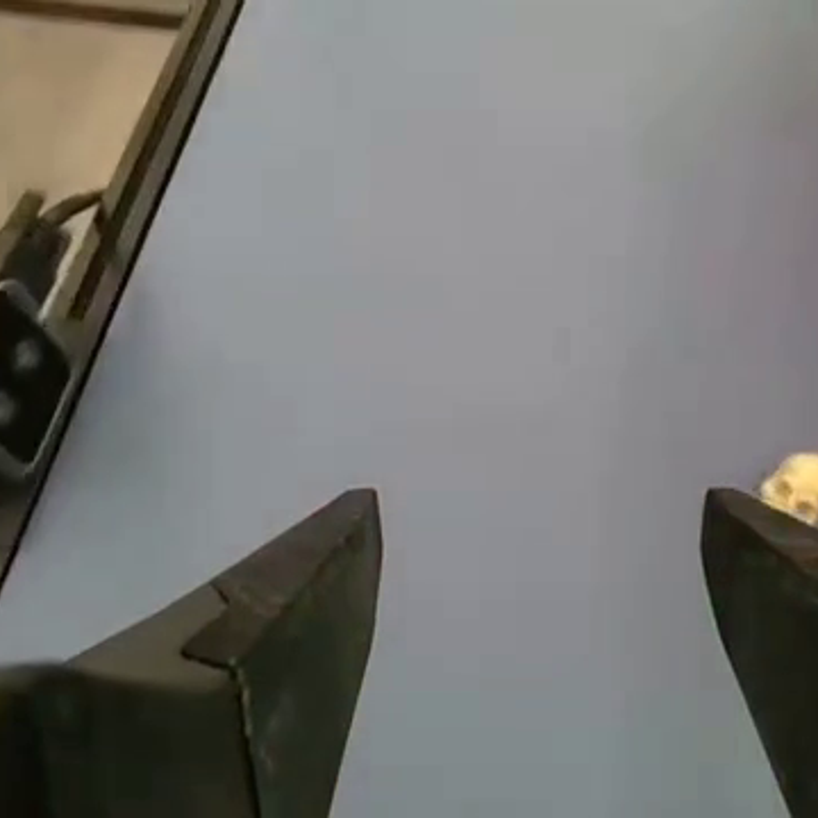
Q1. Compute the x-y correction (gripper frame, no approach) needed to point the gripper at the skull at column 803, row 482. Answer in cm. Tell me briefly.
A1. Go 8.5 cm right and 4.0 cm down.

